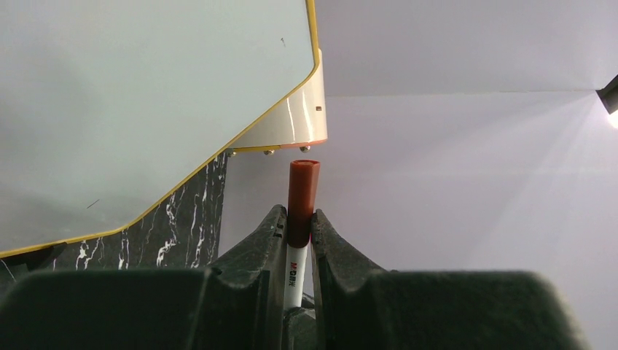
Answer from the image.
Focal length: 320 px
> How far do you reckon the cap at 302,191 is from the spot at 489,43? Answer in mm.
Roughly 730 mm.
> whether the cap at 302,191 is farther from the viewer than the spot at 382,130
Nope
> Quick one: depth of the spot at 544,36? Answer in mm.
The depth is 641 mm.
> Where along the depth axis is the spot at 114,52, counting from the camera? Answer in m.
Looks like 0.135 m.
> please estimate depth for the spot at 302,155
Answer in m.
That's 0.819 m.
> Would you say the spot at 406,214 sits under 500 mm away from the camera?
Nope
